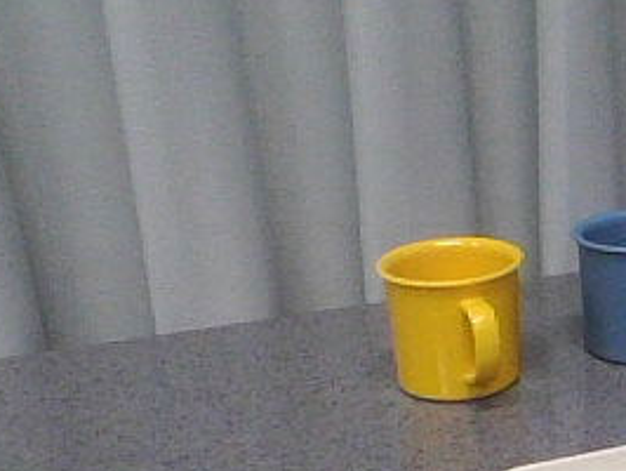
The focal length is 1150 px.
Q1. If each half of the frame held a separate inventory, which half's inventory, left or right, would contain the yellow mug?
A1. Right

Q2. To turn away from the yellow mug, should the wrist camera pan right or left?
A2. Left

